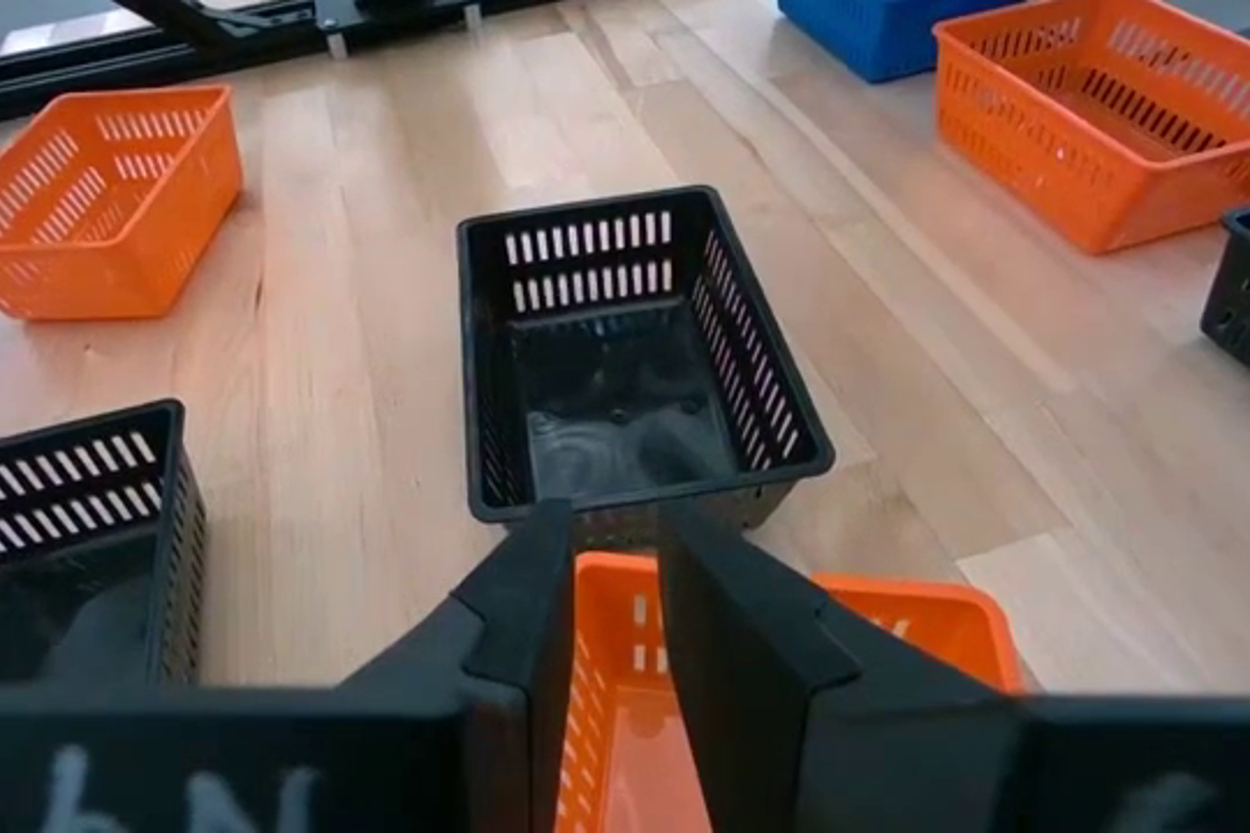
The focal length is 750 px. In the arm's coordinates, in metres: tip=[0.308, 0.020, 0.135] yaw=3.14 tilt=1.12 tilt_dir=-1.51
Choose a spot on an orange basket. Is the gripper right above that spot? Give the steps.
Orange basket: pixel (70, 264)
Where the gripper would land: (652, 819)
Offset right in the picture ≈ -0.251 m
Offset up in the picture ≈ 0.232 m
Picture right, in the arm's axes = (cos(yaw), sin(yaw)) = (cos(3.14), sin(3.14)) = (-1.000, 0.002)
Picture up, in the arm's axes = (-sin(yaw), cos(yaw)) = (-0.002, -1.000)
Move = offset right * picture right + offset up * picture up = -0.251 * (-1.000, 0.002) + 0.232 * (-0.002, -1.000) = (0.251, -0.233) m
New position = tip + move = (0.308, 0.020) + (0.251, -0.233) = (0.559, -0.213) m
Distance to move = sqrt(0.251^2 + (-0.233)^2) = 0.342 m
Lined up (within 0.02 m)? 0.342 >= 0.02, so no
